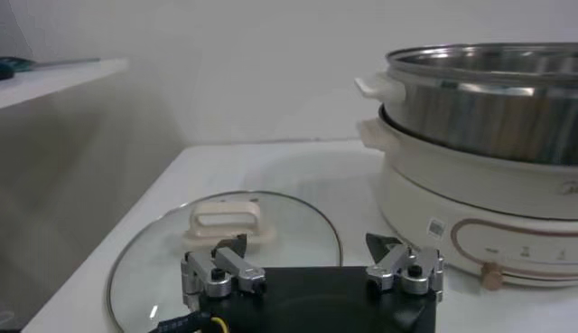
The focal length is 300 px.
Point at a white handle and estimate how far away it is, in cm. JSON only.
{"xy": [377, 87], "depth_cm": 33.0}
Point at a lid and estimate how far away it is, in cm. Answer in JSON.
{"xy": [292, 235], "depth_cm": 40.8}
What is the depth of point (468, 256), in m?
0.31
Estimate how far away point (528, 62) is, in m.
0.43
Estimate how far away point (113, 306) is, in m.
0.32
